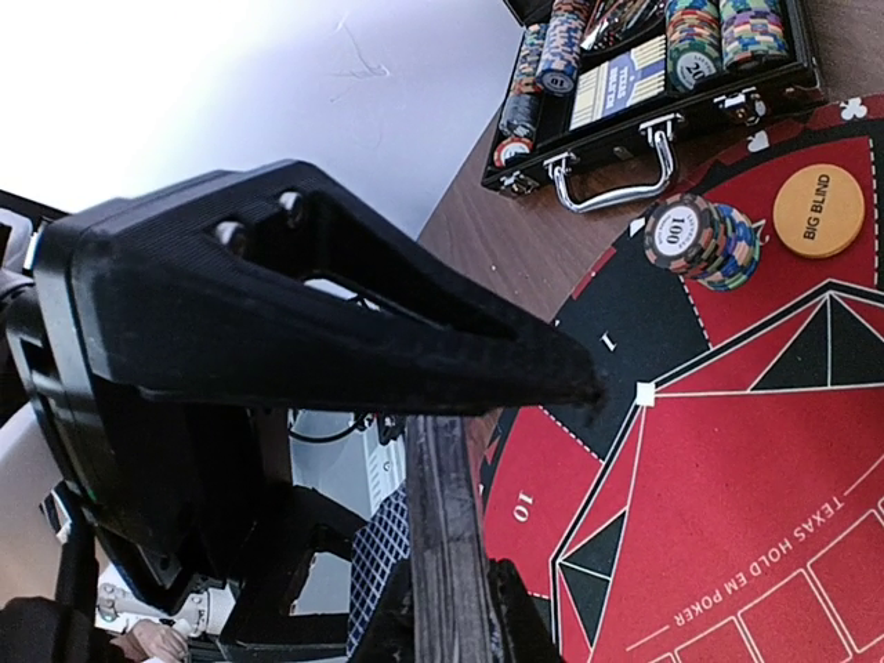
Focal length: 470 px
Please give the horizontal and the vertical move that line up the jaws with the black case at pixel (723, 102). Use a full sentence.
The end effector points straight at the black case after shifting 146 mm right and 117 mm up.
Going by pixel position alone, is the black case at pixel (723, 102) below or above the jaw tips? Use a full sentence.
The black case at pixel (723, 102) appears above the jaw tips in the camera image.
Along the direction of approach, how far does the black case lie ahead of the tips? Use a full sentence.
For the fingertips to be even with the black case, the arm must advance 172 mm.
